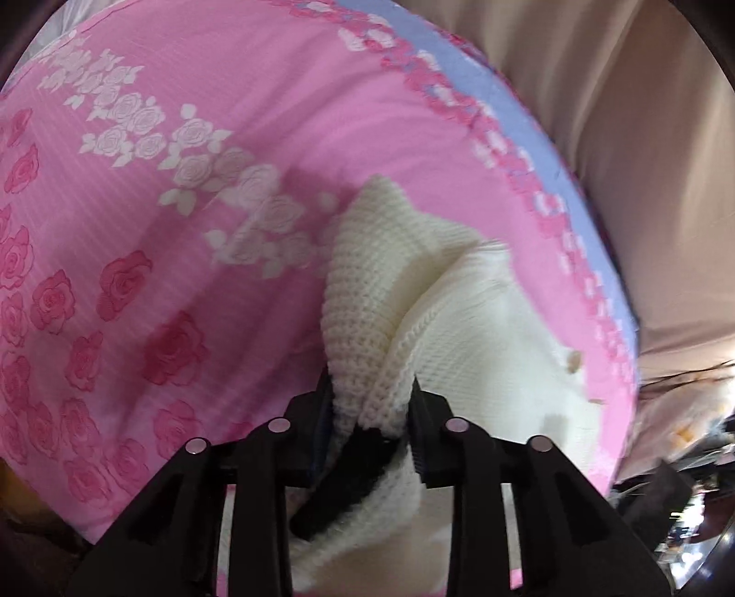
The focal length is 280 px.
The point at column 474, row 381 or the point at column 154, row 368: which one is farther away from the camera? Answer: point at column 474, row 381
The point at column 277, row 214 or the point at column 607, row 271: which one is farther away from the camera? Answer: point at column 607, row 271
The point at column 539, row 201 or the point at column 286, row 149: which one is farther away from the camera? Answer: point at column 539, row 201
